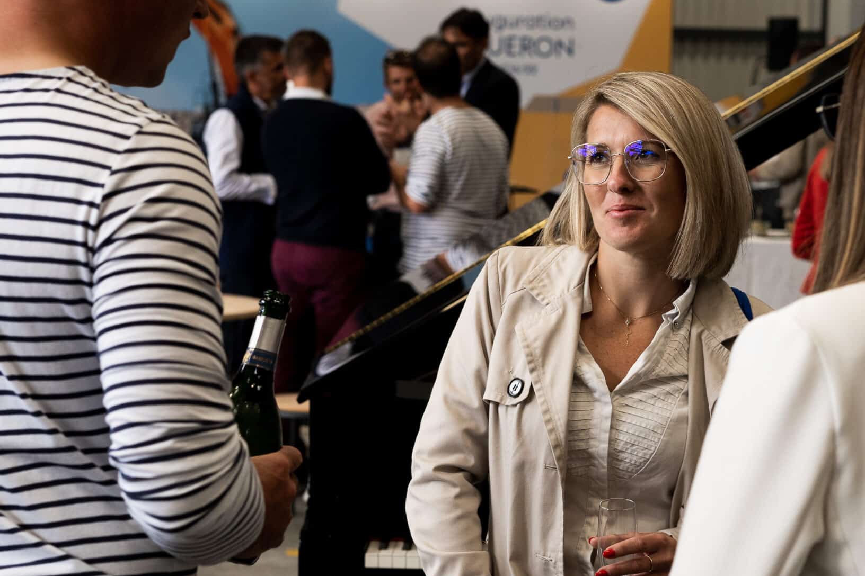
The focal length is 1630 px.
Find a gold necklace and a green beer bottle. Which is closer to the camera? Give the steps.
Gold necklace: pixel (624, 314), depth ~ 229.4 cm
Green beer bottle: pixel (259, 378), depth ~ 191.7 cm
Compare the depths: 191.7 < 229.4
Closer to the camera: green beer bottle
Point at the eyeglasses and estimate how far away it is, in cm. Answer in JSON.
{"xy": [632, 156], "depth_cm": 223.8}
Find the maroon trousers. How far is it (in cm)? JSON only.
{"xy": [314, 302], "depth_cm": 487.4}
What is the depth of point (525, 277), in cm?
227.3
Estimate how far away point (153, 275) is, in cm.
152.7
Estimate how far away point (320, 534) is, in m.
2.582
